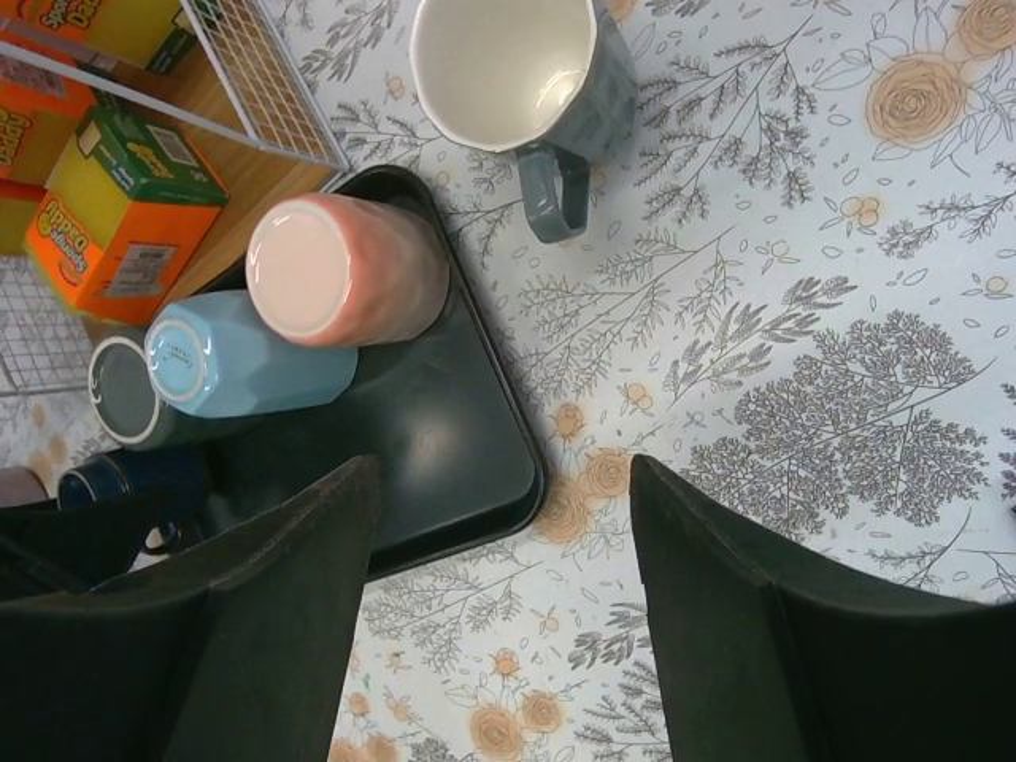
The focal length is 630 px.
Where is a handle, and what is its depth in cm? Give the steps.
Position in the image: (556, 221)
Edge pixels: (551, 145), (563, 239)
Span in the image = sqrt((563 - 551)^2 + (239 - 145)^2) = 95 px
Physical span ≈ 3.9 cm
Depth = focal length * physical span / span in the image = 630 * 3.9 / 95 = 25.9 cm
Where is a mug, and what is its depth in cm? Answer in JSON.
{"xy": [531, 78], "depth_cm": 34.3}
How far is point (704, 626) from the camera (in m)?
0.093
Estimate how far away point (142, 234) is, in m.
0.413
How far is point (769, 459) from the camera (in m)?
0.332
